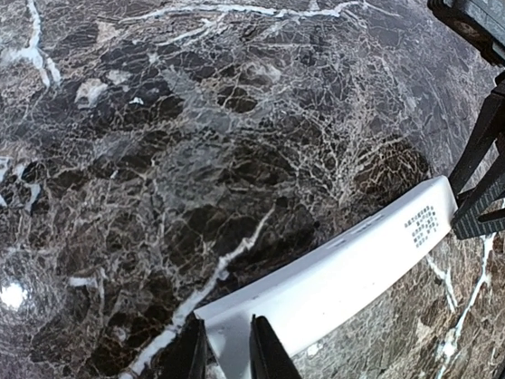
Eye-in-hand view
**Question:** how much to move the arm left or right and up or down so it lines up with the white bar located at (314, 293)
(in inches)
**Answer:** 1.3 right; 0.0 up

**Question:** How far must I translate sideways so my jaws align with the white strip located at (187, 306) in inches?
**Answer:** 0.6 left

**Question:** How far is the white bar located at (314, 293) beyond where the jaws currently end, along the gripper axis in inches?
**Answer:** 0.6

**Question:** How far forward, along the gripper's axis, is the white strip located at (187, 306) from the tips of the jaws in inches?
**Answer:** 0.8

